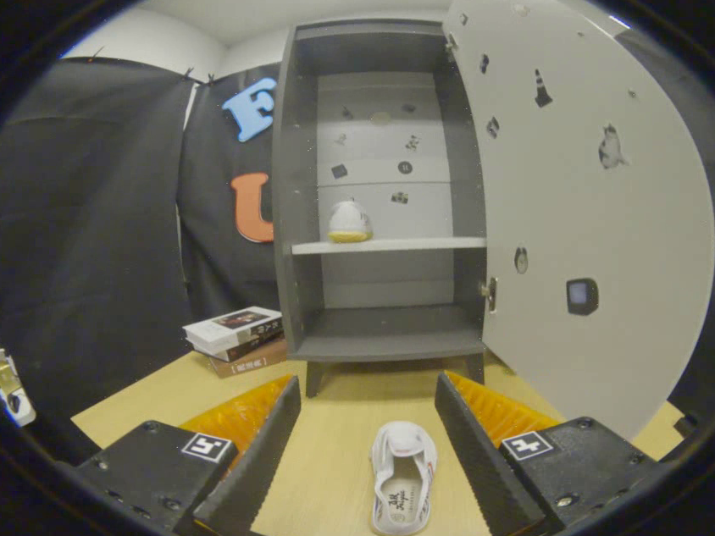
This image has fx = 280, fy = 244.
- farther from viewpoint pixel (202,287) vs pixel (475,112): pixel (202,287)
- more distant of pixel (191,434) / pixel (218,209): pixel (218,209)
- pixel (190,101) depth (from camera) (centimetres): 79.5
